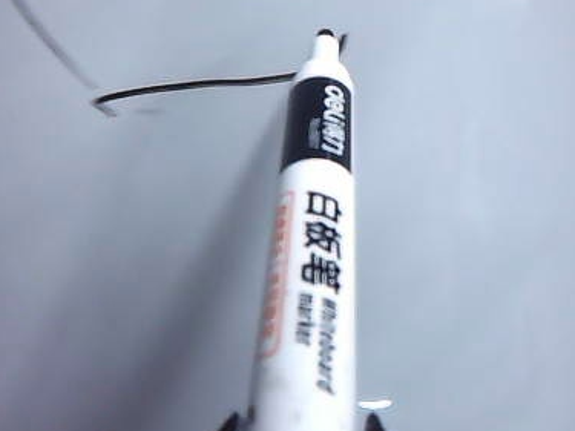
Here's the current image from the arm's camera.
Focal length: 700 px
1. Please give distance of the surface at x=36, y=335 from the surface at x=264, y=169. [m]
0.161m
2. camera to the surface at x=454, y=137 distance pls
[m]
0.233m
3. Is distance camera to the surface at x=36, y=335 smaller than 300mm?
no
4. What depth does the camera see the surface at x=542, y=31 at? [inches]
8.0in
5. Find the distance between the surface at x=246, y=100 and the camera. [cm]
24.2cm
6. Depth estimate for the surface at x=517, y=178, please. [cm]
23.9cm
